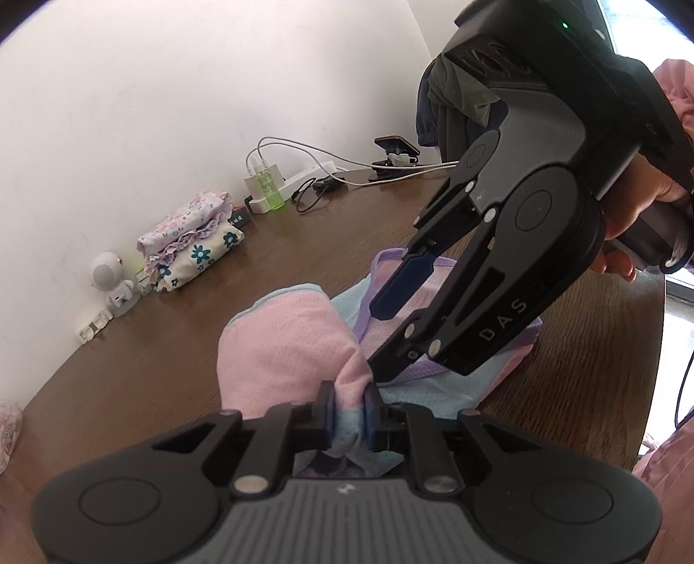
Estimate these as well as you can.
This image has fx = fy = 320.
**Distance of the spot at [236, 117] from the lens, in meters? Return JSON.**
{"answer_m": 0.645}

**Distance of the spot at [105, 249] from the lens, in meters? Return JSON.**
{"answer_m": 0.548}

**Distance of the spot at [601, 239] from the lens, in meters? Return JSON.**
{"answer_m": 0.078}

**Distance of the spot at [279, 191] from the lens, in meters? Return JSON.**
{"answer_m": 0.646}

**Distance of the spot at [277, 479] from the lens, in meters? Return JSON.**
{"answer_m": 0.060}

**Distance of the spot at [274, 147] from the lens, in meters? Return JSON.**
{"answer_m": 0.731}

